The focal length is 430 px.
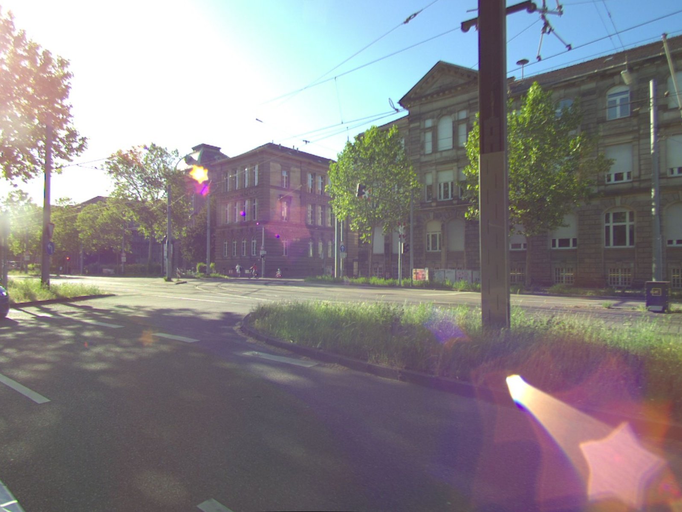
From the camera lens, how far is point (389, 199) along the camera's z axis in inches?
1405

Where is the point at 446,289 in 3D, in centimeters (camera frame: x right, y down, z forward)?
(702, 221, 2907)

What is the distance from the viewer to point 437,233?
39541 millimetres

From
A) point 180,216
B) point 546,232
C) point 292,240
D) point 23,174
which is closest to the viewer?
point 23,174

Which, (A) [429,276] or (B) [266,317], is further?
(A) [429,276]

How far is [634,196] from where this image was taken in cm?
3087

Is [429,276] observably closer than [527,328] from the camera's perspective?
No

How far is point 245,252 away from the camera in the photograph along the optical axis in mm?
57395

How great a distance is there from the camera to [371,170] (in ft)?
112

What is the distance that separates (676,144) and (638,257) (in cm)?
753

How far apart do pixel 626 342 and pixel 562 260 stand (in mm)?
30993

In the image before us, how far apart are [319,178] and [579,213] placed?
39.1 meters

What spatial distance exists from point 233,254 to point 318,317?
54.0 m

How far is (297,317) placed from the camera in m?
9.11

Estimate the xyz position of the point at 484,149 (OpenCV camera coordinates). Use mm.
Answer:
(2215, -1604, 6771)

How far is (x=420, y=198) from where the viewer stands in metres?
37.3

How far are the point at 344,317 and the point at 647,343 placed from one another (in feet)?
17.6

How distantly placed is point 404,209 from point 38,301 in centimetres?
2867

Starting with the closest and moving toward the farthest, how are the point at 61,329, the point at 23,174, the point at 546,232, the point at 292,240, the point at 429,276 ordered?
the point at 61,329 → the point at 23,174 → the point at 546,232 → the point at 429,276 → the point at 292,240

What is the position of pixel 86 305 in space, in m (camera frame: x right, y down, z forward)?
(-9.54, 1.79, 15.29)

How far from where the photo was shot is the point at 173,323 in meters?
10.3

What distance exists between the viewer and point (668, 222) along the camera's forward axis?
30.0 metres

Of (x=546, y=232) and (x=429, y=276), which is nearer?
(x=546, y=232)
